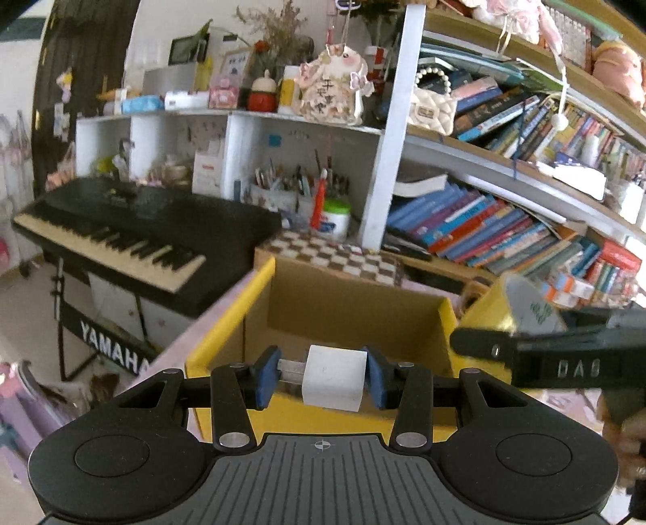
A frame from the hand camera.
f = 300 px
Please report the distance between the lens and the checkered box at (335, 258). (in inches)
22.6 in

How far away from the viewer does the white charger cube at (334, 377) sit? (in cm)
12.0 cm

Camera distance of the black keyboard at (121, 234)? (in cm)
57.0 cm

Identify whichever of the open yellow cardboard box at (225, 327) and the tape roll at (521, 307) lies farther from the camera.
the open yellow cardboard box

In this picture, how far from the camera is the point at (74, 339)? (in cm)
107.0 cm

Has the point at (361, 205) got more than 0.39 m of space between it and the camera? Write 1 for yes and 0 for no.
1

